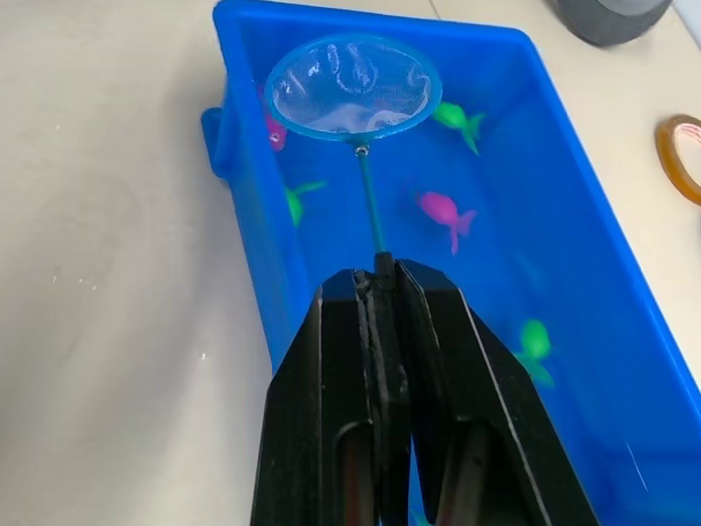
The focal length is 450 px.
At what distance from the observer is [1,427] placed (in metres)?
0.178

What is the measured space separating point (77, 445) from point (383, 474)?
17.5 centimetres

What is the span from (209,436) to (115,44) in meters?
0.226

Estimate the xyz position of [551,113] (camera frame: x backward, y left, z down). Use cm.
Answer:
(-27.0, -12.1, -9.0)

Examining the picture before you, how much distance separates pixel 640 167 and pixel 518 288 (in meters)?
0.231

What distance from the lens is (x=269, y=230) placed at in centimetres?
18.1

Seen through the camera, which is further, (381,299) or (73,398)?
(73,398)

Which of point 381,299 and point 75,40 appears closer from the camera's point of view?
point 381,299

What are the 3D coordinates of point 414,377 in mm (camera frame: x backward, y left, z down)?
(-67, -9, 17)

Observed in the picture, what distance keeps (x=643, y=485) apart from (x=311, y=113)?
0.259 m

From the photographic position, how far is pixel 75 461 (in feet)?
0.598

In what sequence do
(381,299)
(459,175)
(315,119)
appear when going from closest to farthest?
(381,299) → (315,119) → (459,175)

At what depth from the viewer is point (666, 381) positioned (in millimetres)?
234

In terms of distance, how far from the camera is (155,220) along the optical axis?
0.748 ft

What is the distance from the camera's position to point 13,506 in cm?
17.1

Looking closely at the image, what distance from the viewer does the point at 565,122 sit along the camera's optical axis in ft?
0.876

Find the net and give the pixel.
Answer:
[354,88]

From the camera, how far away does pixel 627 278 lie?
244mm
